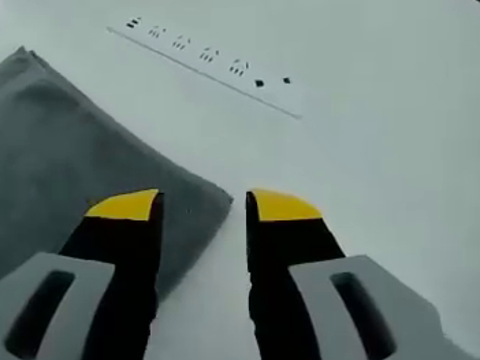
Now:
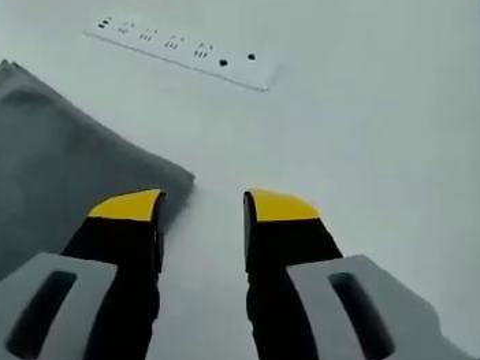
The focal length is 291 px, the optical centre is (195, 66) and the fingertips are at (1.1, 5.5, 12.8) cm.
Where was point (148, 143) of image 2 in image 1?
[178, 156]
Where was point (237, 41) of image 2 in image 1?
[266, 60]
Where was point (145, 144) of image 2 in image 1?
[175, 157]
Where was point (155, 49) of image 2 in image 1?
[189, 60]
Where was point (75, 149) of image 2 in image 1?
[101, 154]
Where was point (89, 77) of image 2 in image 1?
[116, 79]
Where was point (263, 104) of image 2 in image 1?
[288, 128]
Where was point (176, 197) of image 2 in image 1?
[211, 218]
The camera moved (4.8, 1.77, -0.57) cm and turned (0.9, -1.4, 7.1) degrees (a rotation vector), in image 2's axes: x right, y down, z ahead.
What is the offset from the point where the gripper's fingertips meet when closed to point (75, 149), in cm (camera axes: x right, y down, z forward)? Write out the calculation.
Same point in image 1: (101, 154)
Lens distortion: too large to triangulate
Depth by eye ≈ 26.9 cm
Right of the camera ≈ -12.1 cm
Down from the camera ≈ 8.5 cm
Offset = (right, down, depth) - fingertips = (-12.1, 8.5, 26.9) - (1.1, 5.5, 12.8) = (-13.2, 3.0, 14.1) cm
Between the fingers? no
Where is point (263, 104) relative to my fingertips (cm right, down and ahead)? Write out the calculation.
Same point in image 1: (288, 128)
Lens distortion: too large to triangulate
Depth by eye ≈ 28.2 cm
Right of the camera ≈ 6.8 cm
Down from the camera ≈ 3.8 cm
Offset = (right, down, depth) - fingertips = (6.8, 3.8, 28.2) - (1.1, 5.5, 12.8) = (5.7, -1.7, 15.4) cm
Between the fingers? no
